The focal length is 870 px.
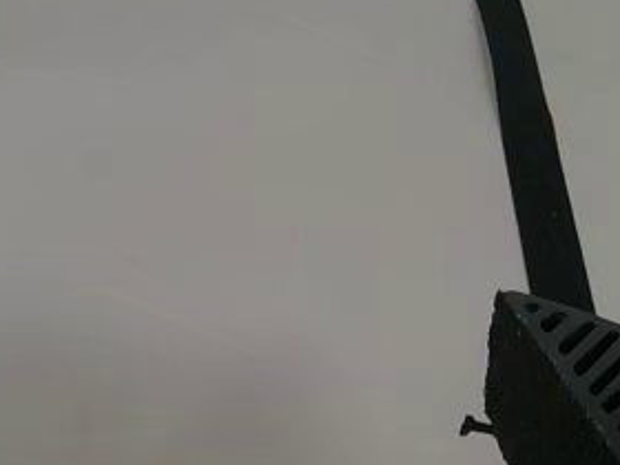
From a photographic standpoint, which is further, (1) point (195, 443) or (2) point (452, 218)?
(2) point (452, 218)

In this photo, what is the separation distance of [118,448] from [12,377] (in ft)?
0.170

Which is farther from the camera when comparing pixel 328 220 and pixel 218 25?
pixel 218 25

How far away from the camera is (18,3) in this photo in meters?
0.477

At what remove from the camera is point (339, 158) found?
0.407 m

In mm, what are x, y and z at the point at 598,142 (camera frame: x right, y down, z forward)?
(134, -41, 421)

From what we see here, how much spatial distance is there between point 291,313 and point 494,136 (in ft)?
0.474

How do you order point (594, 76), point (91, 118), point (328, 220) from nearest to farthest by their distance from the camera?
point (328, 220), point (91, 118), point (594, 76)

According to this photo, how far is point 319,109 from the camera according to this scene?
1.408 ft

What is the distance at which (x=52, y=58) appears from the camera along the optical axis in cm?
44.6

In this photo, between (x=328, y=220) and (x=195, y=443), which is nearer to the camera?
(x=195, y=443)

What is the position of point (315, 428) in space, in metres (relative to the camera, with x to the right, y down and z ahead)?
(0.002, 0.071, 0.310)

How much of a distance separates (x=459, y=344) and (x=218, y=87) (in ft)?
0.600

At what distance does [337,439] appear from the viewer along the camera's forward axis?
0.307m

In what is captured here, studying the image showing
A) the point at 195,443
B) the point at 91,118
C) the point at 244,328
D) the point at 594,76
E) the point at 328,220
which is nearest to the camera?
the point at 195,443

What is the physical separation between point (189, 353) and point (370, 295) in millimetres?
77

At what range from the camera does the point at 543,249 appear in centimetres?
37.4

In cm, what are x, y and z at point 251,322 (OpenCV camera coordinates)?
(-2.3, 3.5, 34.0)

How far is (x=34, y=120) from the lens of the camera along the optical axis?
0.414 m

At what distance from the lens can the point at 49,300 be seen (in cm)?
34.2

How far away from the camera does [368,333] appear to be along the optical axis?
340 millimetres

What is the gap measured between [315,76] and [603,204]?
0.152 m

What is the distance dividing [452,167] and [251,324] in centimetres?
12.8
